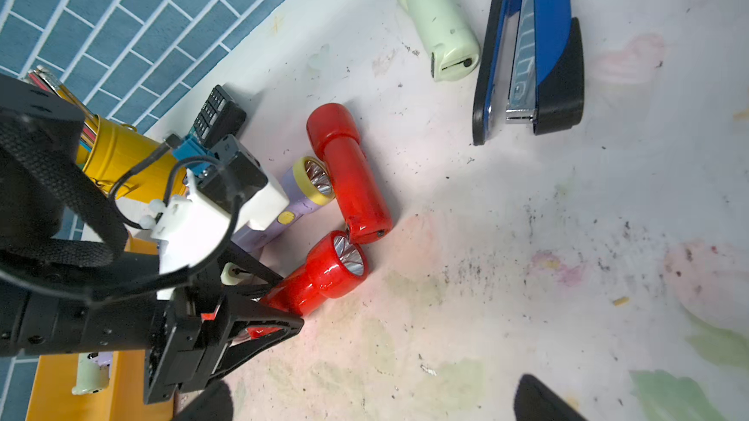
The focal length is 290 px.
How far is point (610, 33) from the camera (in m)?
0.192
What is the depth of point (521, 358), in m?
0.177
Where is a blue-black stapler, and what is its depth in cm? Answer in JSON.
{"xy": [546, 92], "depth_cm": 17.5}
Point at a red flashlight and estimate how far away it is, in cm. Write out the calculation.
Position in the image: (334, 135)
Edge pixels: (331, 180), (369, 165)
Size in pixels = sqrt((369 - 331)**2 + (180 - 165)**2) = 41 px
True size ~ 3.4 cm
Distance = focal length * true size / size in pixels = 290 * 3.4 / 41 = 24.0 cm
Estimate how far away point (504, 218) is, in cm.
20.1
